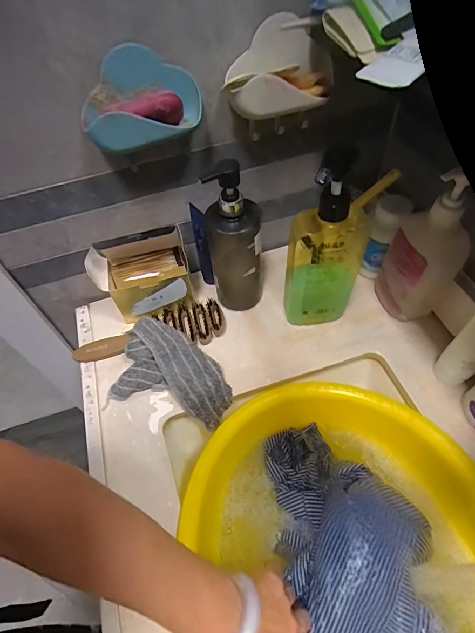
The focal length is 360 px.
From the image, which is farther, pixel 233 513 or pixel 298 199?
pixel 298 199

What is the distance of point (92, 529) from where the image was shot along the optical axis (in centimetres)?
23.4

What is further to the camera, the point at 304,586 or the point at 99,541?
the point at 304,586

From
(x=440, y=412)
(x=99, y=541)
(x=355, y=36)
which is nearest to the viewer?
(x=99, y=541)

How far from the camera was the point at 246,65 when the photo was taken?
1.289 ft

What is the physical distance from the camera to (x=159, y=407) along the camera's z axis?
45.6cm

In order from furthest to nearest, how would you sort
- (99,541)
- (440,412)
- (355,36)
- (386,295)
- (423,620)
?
1. (386,295)
2. (440,412)
3. (423,620)
4. (355,36)
5. (99,541)

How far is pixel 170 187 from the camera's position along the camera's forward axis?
0.47 meters

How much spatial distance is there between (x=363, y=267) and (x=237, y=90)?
295 millimetres

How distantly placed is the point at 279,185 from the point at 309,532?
465mm

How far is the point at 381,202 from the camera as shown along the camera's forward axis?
19.43 inches

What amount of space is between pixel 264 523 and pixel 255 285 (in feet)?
1.00

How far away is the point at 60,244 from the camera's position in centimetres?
46.7

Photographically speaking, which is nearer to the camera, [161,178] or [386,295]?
[161,178]

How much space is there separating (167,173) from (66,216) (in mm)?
135

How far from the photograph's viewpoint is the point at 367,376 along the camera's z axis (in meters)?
0.52

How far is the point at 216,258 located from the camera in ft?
1.55

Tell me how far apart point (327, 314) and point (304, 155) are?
0.22 meters

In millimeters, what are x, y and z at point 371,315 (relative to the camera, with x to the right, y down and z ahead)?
(193, -1, 520)

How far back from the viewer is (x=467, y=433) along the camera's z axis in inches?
16.23

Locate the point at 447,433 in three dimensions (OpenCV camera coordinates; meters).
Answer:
(0.244, 0.136, 0.415)

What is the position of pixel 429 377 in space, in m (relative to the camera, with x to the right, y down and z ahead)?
(0.245, 0.078, 0.457)

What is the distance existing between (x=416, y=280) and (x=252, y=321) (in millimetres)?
218
